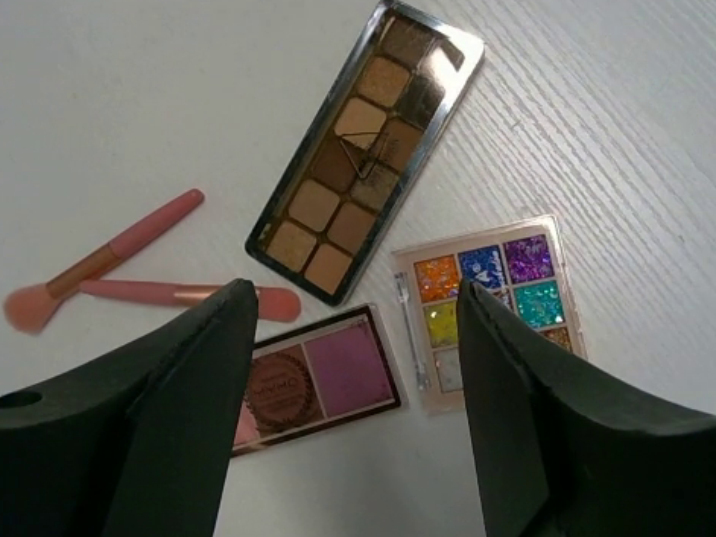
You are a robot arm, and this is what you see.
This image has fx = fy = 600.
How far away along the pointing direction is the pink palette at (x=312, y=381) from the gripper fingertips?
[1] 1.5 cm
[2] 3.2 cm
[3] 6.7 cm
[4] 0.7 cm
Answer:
2
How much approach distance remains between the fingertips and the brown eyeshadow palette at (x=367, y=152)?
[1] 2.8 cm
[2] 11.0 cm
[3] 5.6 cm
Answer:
2
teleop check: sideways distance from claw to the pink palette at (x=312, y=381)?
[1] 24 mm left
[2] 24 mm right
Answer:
1
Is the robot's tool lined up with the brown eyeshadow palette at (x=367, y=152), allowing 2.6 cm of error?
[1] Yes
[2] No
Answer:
2
